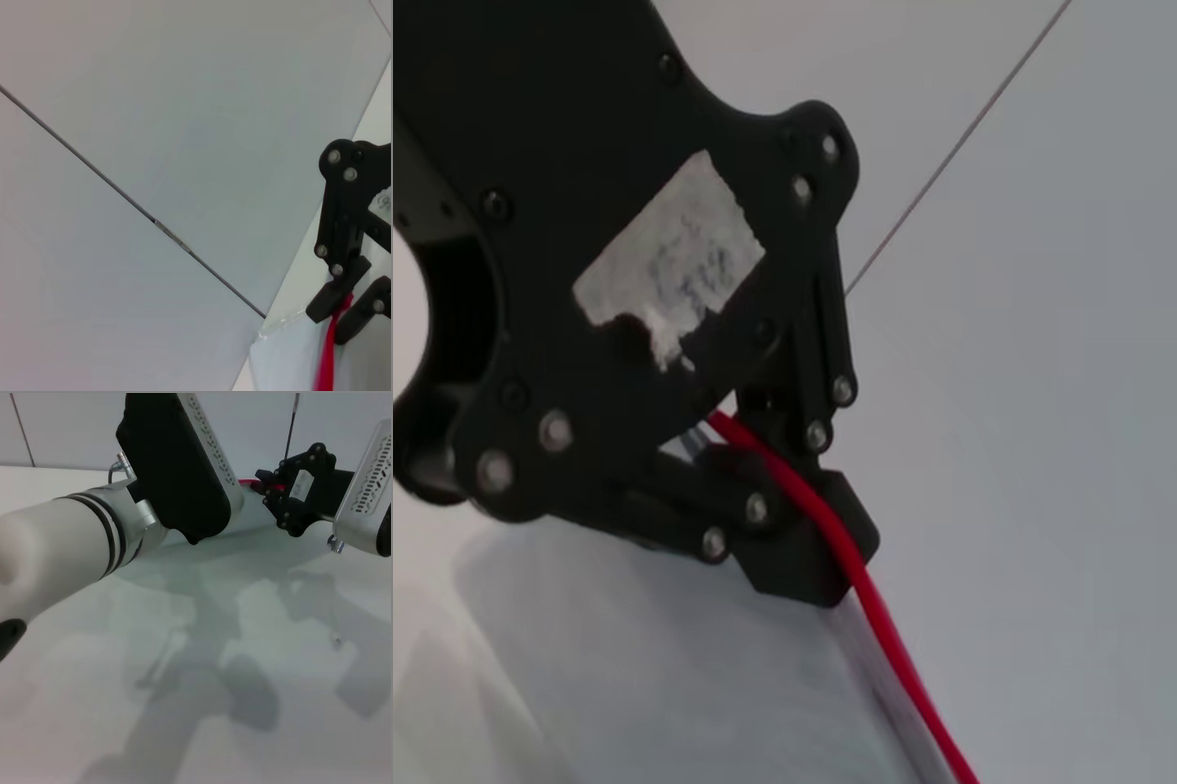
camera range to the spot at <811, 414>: 15.7 cm
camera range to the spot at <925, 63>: 51.5 cm
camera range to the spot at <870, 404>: 49.2 cm
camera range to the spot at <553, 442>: 12.3 cm
